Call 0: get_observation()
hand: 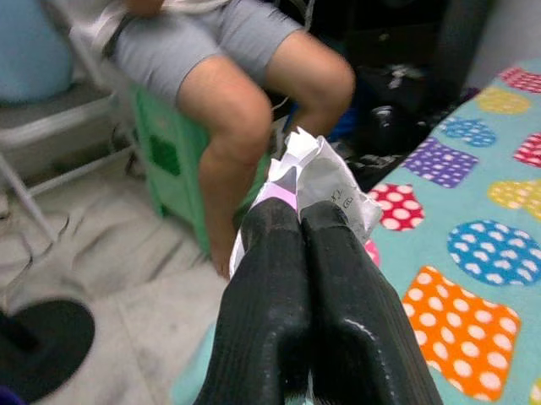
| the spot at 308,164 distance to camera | 111 millimetres |
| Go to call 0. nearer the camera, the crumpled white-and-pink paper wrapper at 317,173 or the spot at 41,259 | the crumpled white-and-pink paper wrapper at 317,173 |
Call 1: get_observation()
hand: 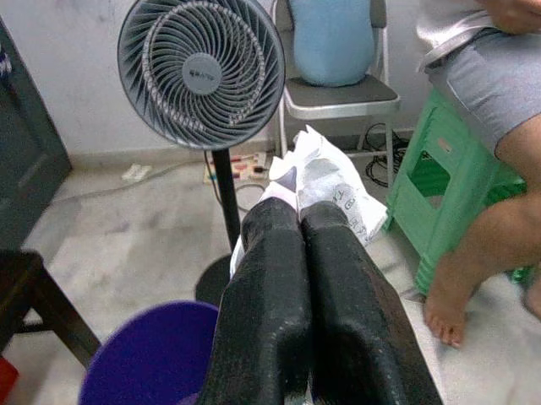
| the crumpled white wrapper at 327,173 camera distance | 110 millimetres |
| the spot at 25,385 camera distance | 844 millimetres |
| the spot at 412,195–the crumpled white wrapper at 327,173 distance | 919 millimetres |
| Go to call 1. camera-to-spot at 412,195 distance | 948 millimetres |
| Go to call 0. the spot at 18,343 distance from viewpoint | 816 millimetres |
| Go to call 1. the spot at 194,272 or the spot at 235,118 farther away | the spot at 194,272 |
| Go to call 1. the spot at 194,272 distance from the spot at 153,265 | 144 millimetres |
